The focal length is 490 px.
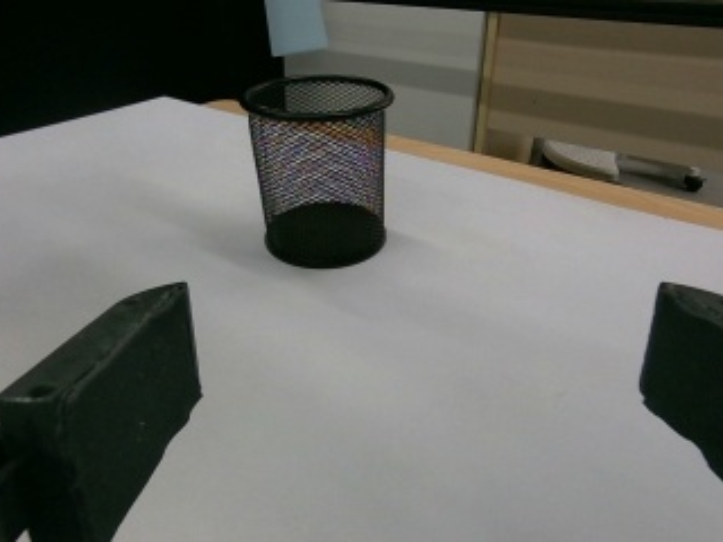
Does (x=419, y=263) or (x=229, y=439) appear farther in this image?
(x=419, y=263)

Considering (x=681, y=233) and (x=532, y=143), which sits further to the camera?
(x=532, y=143)

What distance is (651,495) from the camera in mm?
178

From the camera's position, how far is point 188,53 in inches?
50.11

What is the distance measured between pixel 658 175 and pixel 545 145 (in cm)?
45.2

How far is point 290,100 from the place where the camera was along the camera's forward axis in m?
0.320

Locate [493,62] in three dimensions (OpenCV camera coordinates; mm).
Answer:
(380, -601, 1396)

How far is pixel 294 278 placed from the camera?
0.300m

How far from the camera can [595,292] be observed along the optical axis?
0.936 ft

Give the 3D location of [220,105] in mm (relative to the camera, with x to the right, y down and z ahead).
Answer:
(-202, -238, 706)

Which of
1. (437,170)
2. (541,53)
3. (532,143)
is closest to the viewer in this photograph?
(437,170)

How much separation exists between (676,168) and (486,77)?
38.67 inches

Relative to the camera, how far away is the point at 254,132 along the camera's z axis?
0.929 feet

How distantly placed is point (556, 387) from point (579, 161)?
184.7 centimetres

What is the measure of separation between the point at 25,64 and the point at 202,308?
3.313ft

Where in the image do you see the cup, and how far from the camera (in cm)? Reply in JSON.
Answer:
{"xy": [324, 179], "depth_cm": 28.1}

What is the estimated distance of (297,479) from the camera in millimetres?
187

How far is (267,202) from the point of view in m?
0.304
